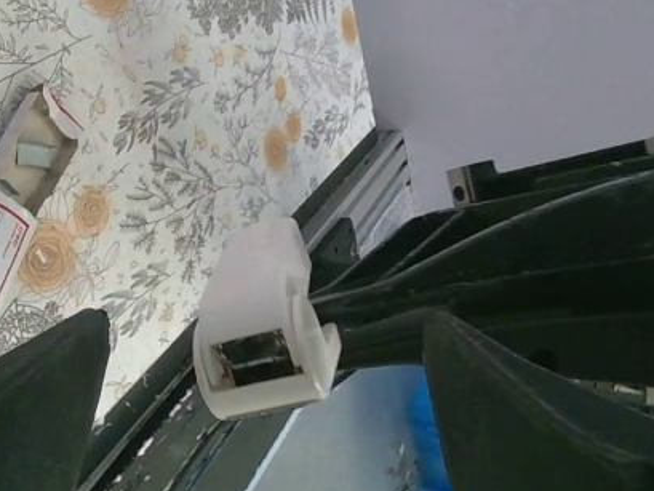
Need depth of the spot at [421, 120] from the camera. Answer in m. 0.810 m
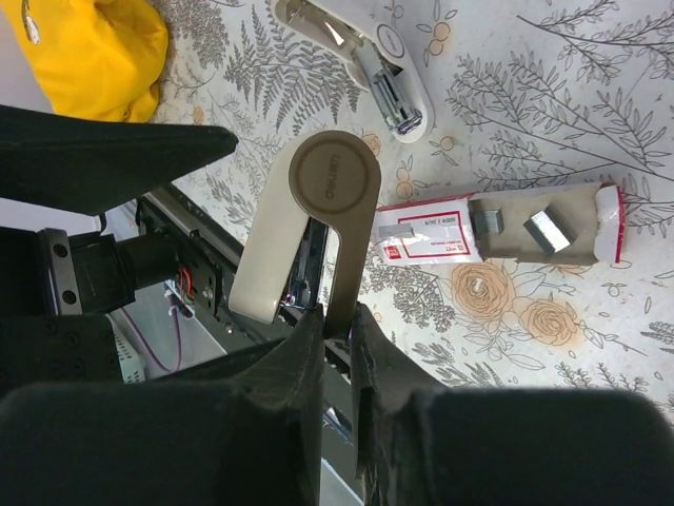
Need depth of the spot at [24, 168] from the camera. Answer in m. 0.129 m
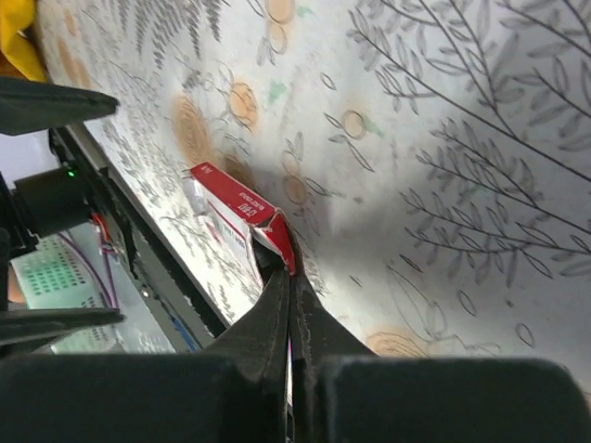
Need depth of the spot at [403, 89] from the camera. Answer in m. 0.102 m
